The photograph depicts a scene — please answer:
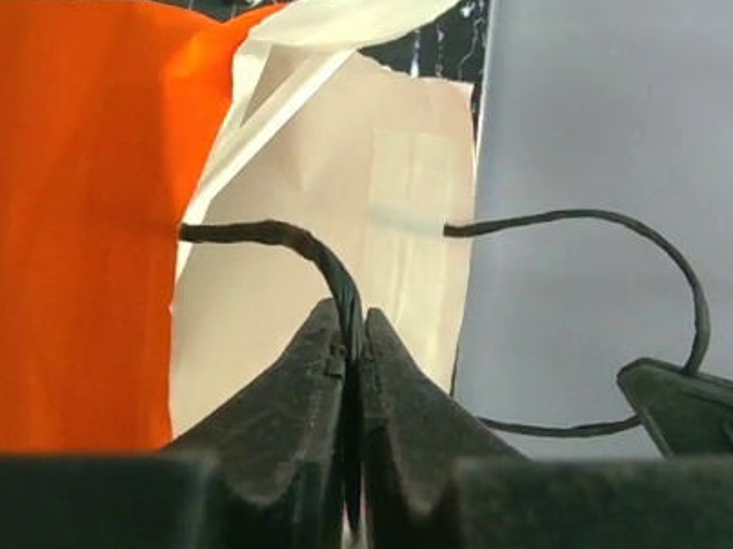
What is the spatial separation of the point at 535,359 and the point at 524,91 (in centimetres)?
27.9

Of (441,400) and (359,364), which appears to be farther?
(359,364)

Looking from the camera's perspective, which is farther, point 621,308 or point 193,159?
point 621,308

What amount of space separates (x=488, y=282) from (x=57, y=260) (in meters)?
0.61

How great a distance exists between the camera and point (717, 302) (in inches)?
27.64

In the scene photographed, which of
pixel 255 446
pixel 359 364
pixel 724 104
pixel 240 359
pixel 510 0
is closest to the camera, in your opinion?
pixel 255 446

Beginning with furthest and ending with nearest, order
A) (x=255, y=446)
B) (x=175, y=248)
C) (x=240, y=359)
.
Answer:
(x=240, y=359) > (x=175, y=248) > (x=255, y=446)

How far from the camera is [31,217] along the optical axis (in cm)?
29.9

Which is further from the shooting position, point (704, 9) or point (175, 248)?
point (704, 9)

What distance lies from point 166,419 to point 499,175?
0.62m

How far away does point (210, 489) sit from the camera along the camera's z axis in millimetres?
39

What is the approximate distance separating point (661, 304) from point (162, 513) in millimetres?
757

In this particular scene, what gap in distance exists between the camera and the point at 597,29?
2.472 ft

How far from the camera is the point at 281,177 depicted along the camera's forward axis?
1.025 ft

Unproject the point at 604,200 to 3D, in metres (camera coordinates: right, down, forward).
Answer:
(0.232, -0.072, 0.762)

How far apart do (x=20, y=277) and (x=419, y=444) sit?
0.862ft

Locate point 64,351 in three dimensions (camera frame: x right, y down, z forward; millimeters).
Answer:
(-113, 29, 295)

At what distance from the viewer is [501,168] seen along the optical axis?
836 millimetres

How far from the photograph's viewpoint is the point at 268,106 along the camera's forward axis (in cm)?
27.9

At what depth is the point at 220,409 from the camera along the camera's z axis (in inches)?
3.65

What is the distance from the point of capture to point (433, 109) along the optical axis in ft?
0.99

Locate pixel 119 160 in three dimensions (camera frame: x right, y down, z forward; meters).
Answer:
(-0.088, -0.041, 0.278)

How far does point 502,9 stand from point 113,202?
0.64 metres
